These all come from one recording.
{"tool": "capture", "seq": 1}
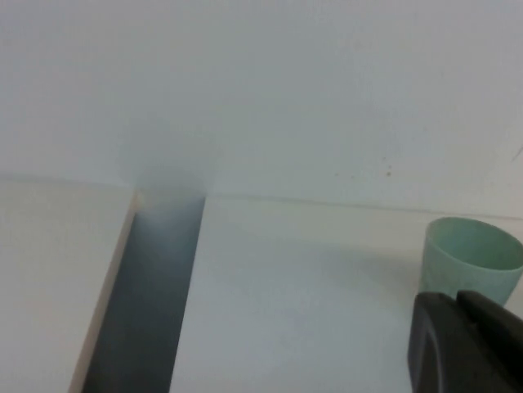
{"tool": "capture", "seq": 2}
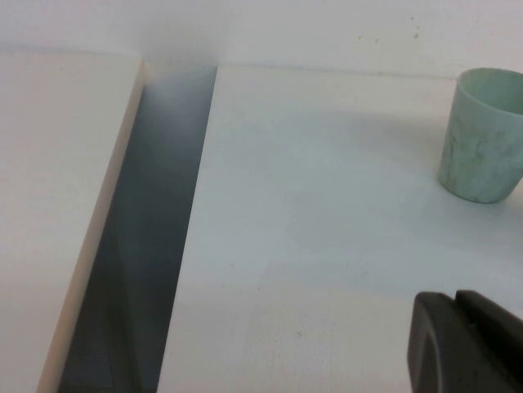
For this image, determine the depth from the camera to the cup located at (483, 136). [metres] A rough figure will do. ~0.37 m.
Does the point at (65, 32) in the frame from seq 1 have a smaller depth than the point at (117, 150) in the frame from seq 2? No.
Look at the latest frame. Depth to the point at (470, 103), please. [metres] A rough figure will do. ~0.37 m.
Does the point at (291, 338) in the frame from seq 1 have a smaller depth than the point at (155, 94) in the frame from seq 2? Yes.
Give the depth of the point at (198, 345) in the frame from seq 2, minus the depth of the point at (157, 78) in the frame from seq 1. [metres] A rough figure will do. -0.26 m.
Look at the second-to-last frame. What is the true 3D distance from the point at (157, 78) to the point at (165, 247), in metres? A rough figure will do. ~0.23 m.
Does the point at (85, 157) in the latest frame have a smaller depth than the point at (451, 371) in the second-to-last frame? No.
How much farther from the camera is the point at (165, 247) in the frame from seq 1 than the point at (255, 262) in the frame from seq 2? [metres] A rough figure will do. 0.32 m.
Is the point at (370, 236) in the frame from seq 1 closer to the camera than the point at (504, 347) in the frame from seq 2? No.
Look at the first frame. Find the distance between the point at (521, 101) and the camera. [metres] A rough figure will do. ~0.57 m.
